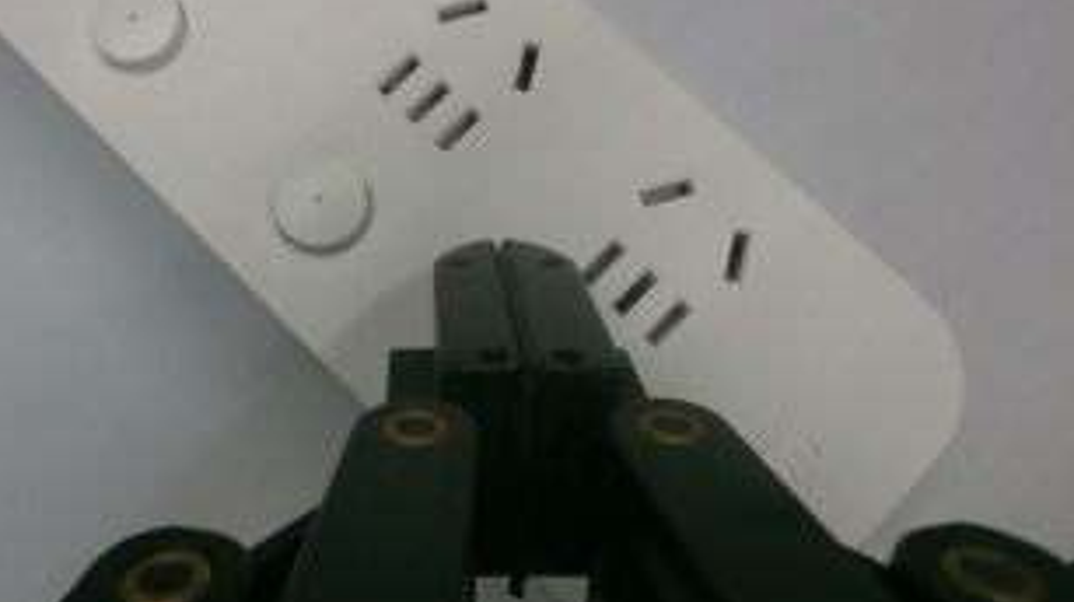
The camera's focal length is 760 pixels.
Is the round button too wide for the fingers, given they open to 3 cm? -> no
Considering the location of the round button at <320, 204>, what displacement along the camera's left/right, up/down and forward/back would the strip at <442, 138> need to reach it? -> 1.8 cm left, 1.1 cm down, 0.3 cm back
